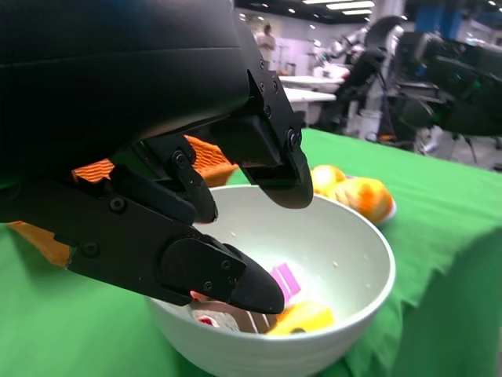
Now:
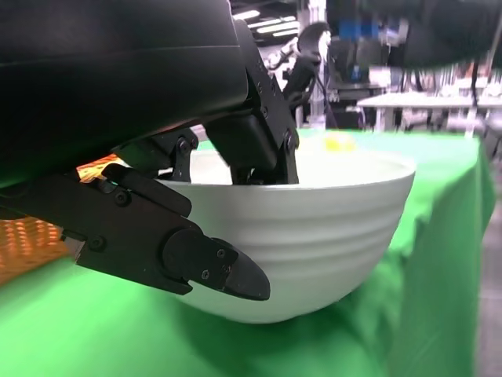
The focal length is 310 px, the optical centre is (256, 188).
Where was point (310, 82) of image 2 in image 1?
[370, 78]
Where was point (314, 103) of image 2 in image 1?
[371, 98]
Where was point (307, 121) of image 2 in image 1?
[361, 115]
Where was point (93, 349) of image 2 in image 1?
[149, 336]
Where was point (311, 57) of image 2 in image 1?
[376, 52]
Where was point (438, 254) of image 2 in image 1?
[450, 302]
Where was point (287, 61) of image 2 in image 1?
[351, 51]
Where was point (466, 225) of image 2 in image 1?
[490, 274]
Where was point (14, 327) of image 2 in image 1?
[94, 302]
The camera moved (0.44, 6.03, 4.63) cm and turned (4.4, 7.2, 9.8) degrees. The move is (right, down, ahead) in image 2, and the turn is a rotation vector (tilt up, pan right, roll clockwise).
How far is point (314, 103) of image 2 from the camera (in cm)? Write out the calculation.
In image 1: (371, 98)
Lens distortion: small
Corrected for the turn = (371, 98) rotated by (-4.4, -7.2, -9.8) degrees = (313, 112)
Disparity in y = 112 - 103 = 9 px, too small to triangulate
Depth by eye ≈ 284.7 cm
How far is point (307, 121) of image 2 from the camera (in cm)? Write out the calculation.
In image 1: (361, 115)
Lens distortion: small
Corrected for the turn = (361, 115) rotated by (-4.4, -7.2, -9.8) degrees = (307, 129)
Disparity in y = 129 - 121 = 8 px, too small to triangulate
Depth by eye ≈ 293.8 cm
